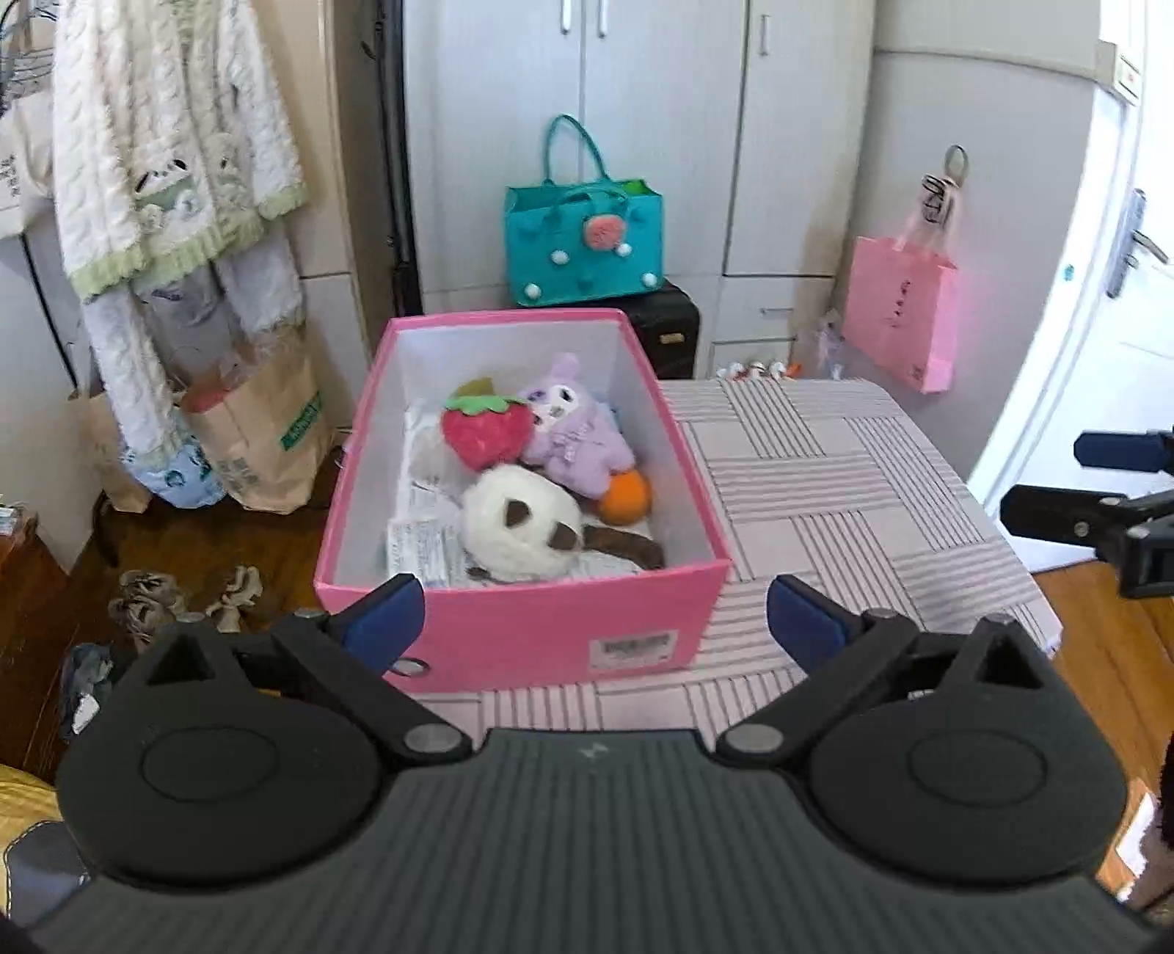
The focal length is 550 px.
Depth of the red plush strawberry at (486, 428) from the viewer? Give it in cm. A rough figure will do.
35 centimetres

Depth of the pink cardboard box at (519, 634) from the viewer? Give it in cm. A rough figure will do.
26 centimetres

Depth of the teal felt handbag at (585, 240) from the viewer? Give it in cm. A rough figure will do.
92 centimetres

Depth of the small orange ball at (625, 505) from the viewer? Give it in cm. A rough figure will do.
40 centimetres

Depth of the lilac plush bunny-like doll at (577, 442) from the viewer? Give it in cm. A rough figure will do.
39 centimetres

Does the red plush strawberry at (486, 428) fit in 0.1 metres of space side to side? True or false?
true

